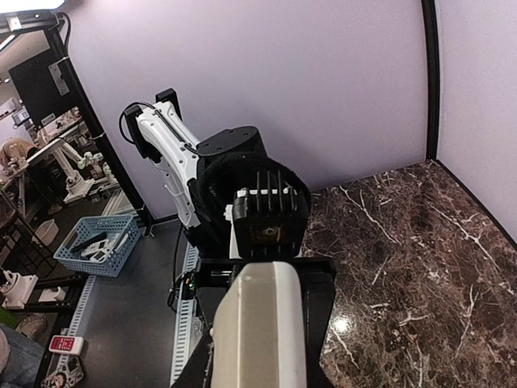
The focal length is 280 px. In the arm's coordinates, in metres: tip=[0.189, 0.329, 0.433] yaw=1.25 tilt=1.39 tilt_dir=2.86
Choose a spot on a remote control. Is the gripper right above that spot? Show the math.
Remote control: pixel (258, 331)
Going straight down, the gripper lands: below the image
Offset right in the image ≈ 0.010 m
Offset up in the image ≈ -0.017 m (measured parallel to the ground, though from here the point appears above the landing spot)
Image right, in the arm's axes = (cos(yaw), sin(yaw)) = (cos(1.25), sin(1.25)) = (0.315, 0.949)
Image up, in the arm's axes = (-sin(yaw), cos(yaw)) = (-0.949, 0.315)
Move = offset right × image right + offset up × image up = 0.010 × (0.315, 0.949) + (-0.017) × (-0.949, 0.315) = (0.019, 0.004) m
Target = tip + move = (0.189, 0.329) + (0.019, 0.004) = (0.208, 0.333) m
Distance to move = √(0.019² + 0.004²) = 0.019 m
Lined up (within 0.02 m)? 0.019 < 0.02, so yes
